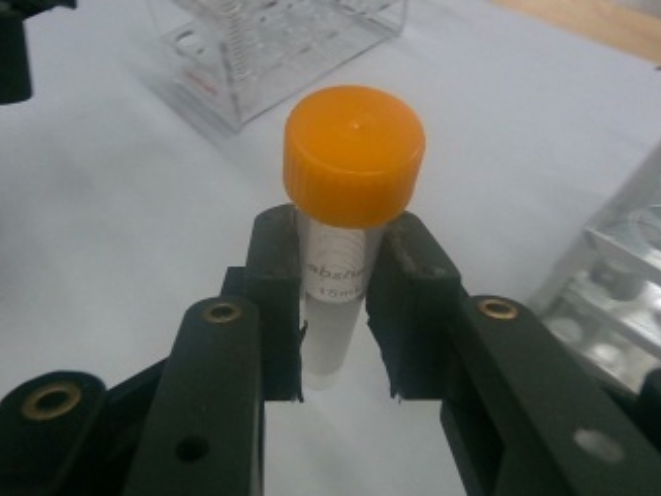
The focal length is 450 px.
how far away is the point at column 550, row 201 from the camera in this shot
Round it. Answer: around 0.25 metres
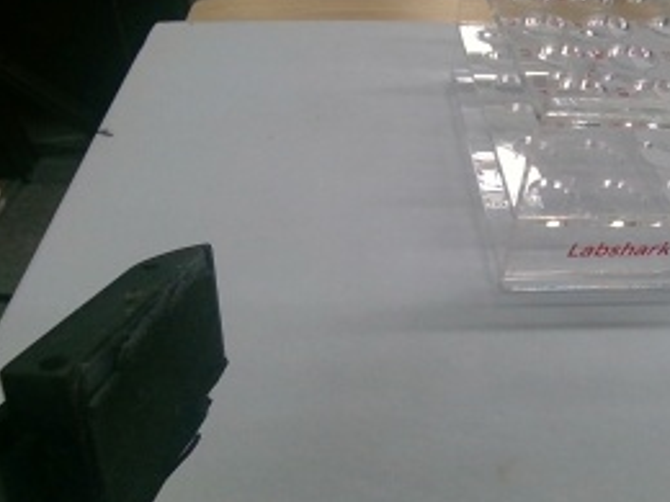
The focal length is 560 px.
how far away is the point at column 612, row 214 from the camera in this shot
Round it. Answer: around 0.17 metres
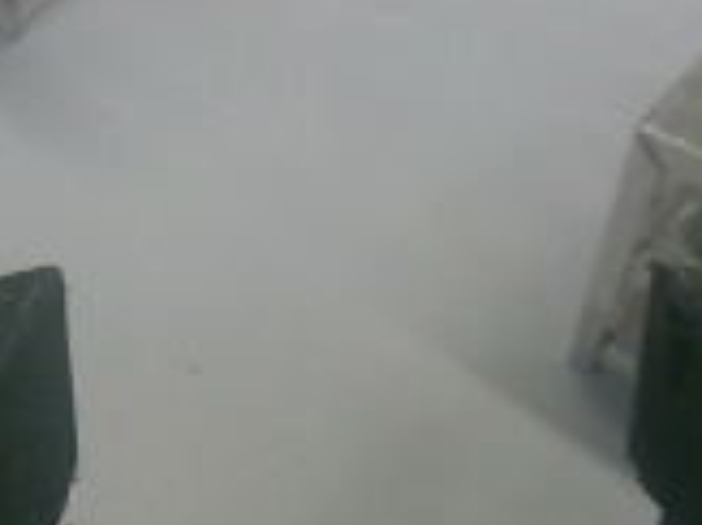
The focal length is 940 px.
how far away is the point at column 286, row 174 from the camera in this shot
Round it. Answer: around 0.25 metres
